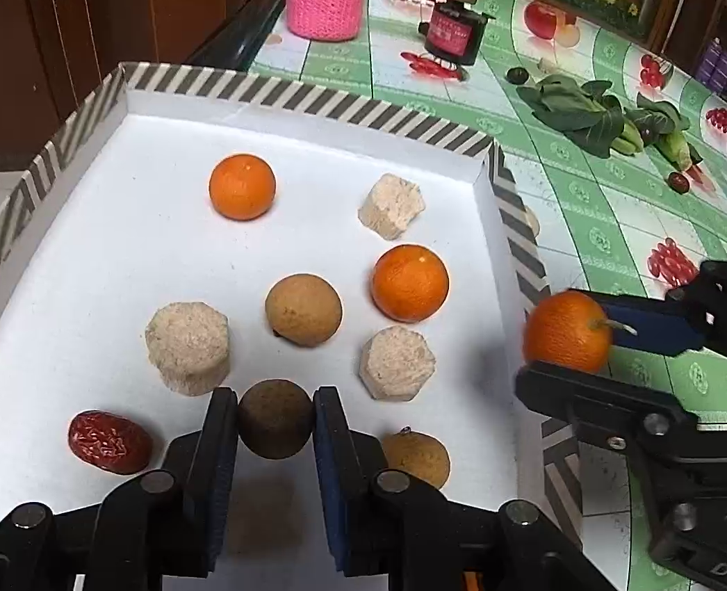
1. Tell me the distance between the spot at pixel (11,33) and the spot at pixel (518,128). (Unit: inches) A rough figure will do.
53
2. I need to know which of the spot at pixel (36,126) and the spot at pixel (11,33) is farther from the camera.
spot at pixel (36,126)
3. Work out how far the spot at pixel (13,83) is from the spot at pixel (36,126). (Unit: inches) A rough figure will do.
7
